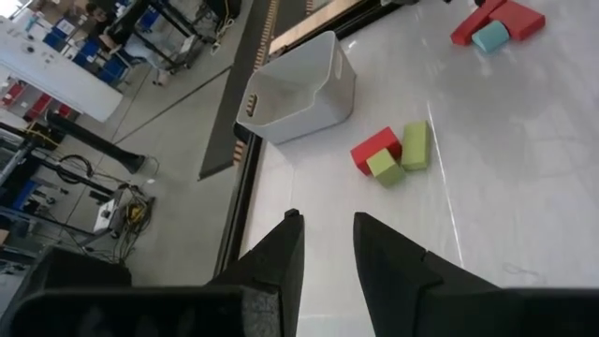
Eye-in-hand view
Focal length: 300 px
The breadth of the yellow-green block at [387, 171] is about 28mm.
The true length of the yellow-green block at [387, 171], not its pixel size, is 44mm.
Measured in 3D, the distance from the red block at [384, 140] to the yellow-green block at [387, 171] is 43mm.
